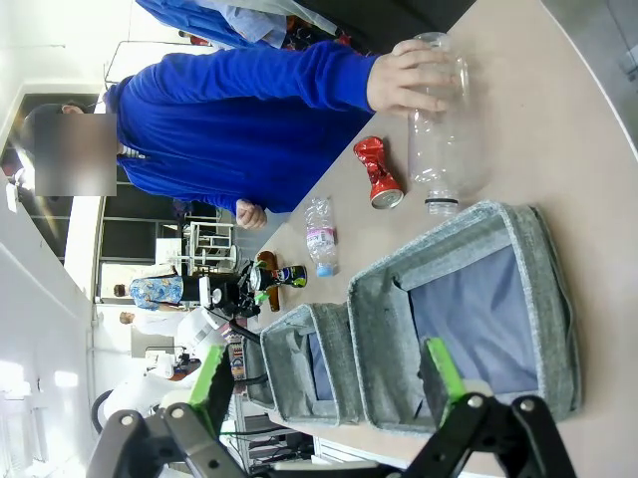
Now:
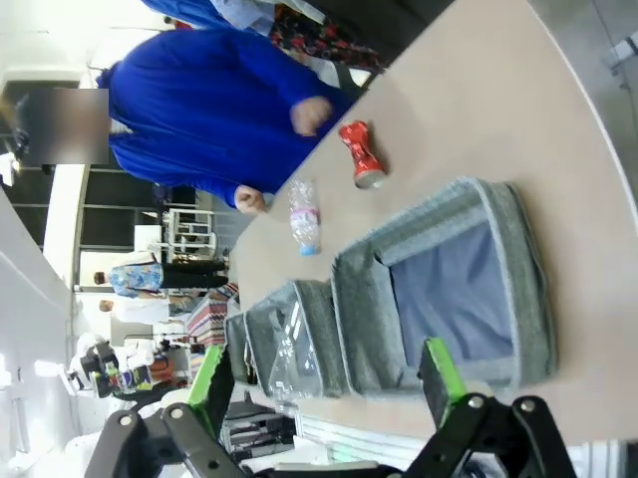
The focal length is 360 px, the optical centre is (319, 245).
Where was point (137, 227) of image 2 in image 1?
[158, 240]
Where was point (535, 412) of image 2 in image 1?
on the gripper
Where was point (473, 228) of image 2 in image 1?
[495, 253]
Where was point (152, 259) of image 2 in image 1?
[172, 271]
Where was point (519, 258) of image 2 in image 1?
[546, 290]
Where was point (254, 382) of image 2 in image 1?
[271, 404]
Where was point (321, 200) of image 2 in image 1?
[338, 219]
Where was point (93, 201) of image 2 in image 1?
[113, 214]
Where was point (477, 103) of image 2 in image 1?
[498, 117]
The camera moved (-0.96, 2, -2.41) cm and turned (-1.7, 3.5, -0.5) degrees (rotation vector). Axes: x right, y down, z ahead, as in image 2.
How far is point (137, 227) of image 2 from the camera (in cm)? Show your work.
In image 1: (158, 240)
Lens distortion: too large to triangulate
Estimated depth ~ 542.4 cm
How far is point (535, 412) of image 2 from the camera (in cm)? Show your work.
In image 1: it moves with the camera, so can't triangulate
Estimated depth ~ 8.3 cm
